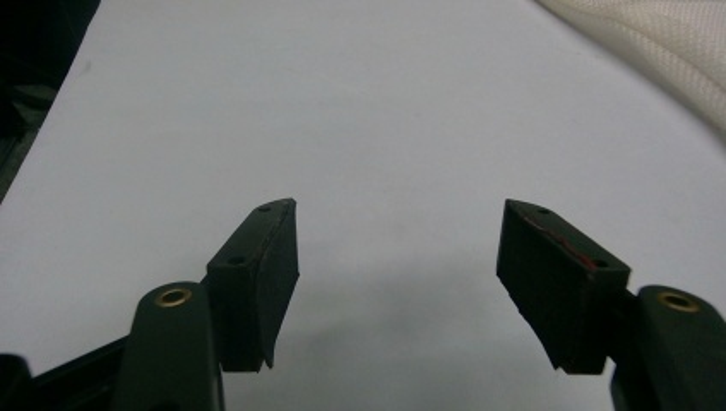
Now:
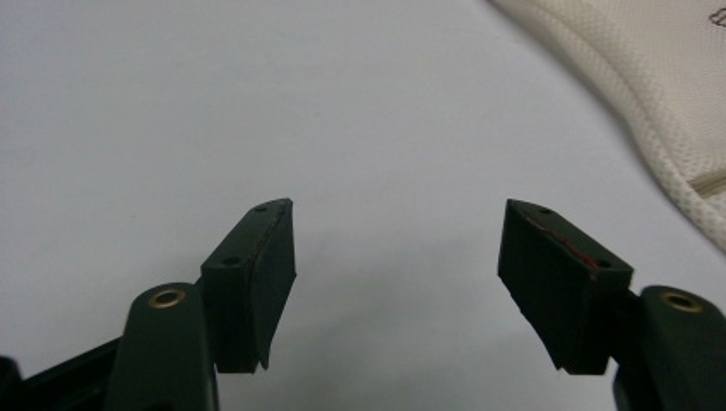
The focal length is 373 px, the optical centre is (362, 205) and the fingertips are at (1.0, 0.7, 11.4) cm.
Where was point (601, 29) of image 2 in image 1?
[692, 42]
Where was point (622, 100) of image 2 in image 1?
[720, 108]
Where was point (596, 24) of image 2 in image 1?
[687, 37]
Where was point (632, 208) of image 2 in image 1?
out of view
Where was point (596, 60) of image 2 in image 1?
[688, 71]
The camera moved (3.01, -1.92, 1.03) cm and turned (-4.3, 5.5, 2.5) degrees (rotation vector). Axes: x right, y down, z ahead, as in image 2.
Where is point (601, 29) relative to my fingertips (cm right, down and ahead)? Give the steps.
Same point in image 1: (692, 42)
Lens distortion: small
With the camera's turn undone = (692, 42) rotated by (4.3, -5.5, -2.5) degrees = (636, 8)
Parallax in x = 636 - 601 = 35 px
Pixels from centre = 636 - 362 = 274 px
Depth = (focal length * move right - pixels from centre * move ahead) / parallax = (373 * 3.01 - 274 * 1.03) / 35 = (1122.73 - 282.22) / 35 = 840.51 / 35 = 24.0 cm
Right of the camera: about 15.6 cm
Down from the camera: about -11.4 cm
From the fingertips = (right, down, depth) - fingertips = (15.6, -11.4, 24.0) - (1.0, 0.7, 11.4) = (14.6, -12.1, 12.6) cm
Between the fingers? no
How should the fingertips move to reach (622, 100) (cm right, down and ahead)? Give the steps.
Same point in image 1: (720, 108)
Lens distortion: small
With the camera's turn undone = (720, 108) rotated by (4.3, -5.5, -2.5) degrees = (659, 73)
Parallax in x = 659 - 622 = 37 px
Pixels from centre = 659 - 362 = 297 px
Depth = (focal length * move right - pixels from centre * move ahead) / parallax = (373 * 3.01 - 297 * 1.03) / 37 = (1122.73 - 305.91) / 37 = 816.82 / 37 = 22.1 cm
Right of the camera: about 15.6 cm
Down from the camera: about -6.3 cm
From the fingertips = (right, down, depth) - fingertips = (15.6, -6.3, 22.1) - (1.0, 0.7, 11.4) = (14.6, -7.0, 10.7) cm
Between the fingers? no
